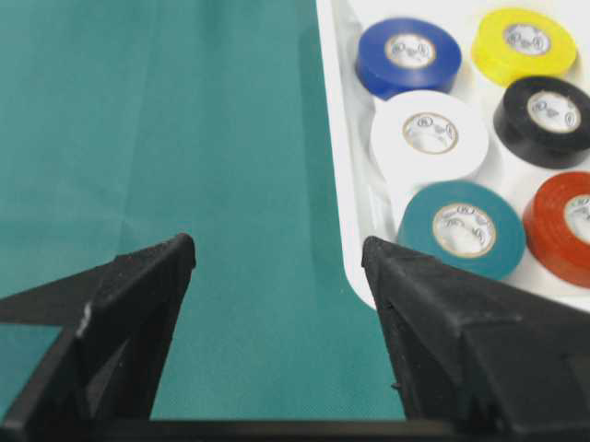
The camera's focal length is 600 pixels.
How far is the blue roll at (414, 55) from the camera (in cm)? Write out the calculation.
Physical size ≈ 7.6 cm
Endpoints: (357, 63), (459, 49)
Size in pixels = √((459 − 357)² + (63 − 49)²) = 103 px
Depth = focal length × physical size ÷ size in pixels = 600 × 7.6 ÷ 103 = 44.3 cm
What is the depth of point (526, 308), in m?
0.10
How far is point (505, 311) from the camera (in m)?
0.10
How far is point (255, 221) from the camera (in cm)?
37.2
